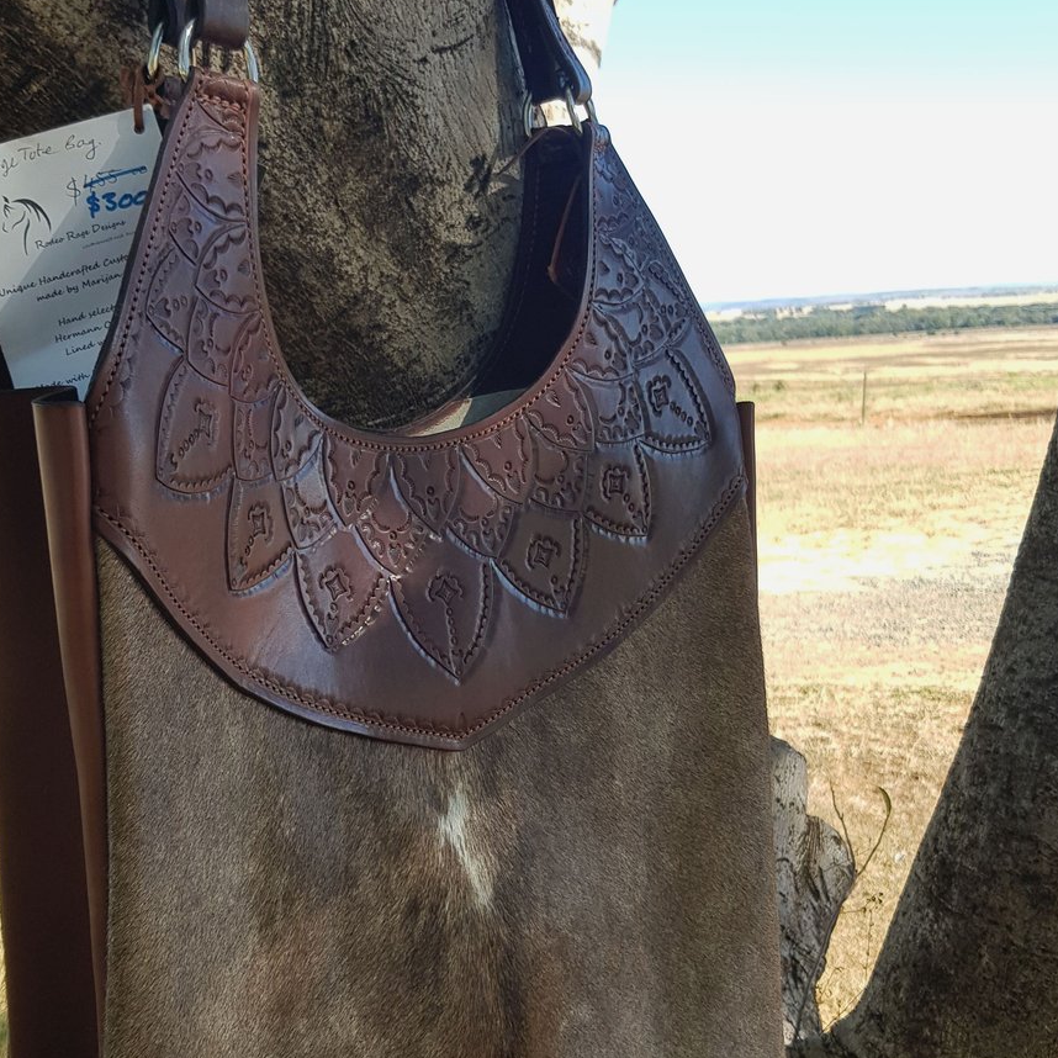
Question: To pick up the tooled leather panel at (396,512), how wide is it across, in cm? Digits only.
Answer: 24.7

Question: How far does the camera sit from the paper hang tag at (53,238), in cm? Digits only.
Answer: 85.0

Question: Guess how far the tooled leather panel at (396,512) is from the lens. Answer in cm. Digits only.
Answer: 85.9

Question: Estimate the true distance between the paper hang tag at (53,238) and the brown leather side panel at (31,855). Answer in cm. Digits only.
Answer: 25.0

